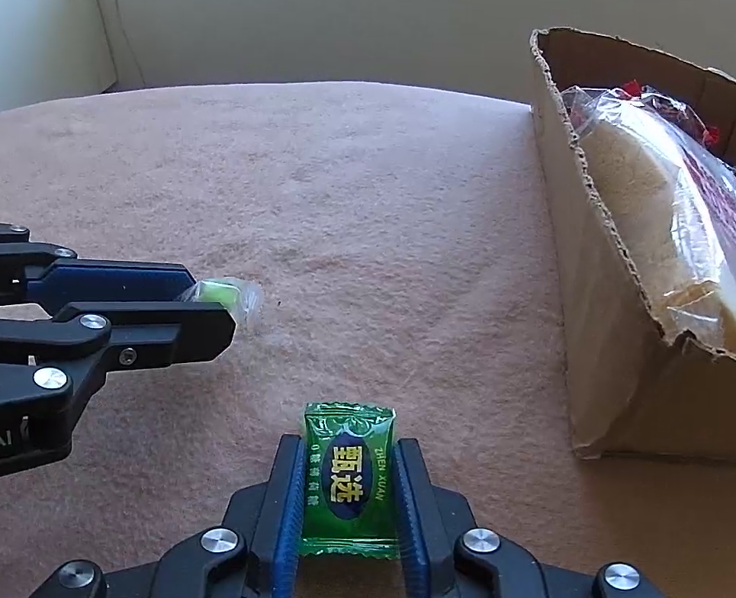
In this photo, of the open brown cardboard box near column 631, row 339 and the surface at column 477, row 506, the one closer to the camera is the open brown cardboard box near column 631, row 339.
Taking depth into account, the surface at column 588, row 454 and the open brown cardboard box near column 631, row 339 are 1.9 in apart.
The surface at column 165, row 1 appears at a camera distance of 23.9 in.
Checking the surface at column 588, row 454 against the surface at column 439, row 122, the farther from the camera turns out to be the surface at column 439, row 122.
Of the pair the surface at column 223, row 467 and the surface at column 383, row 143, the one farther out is the surface at column 383, row 143.
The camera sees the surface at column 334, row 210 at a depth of 8.3 in.
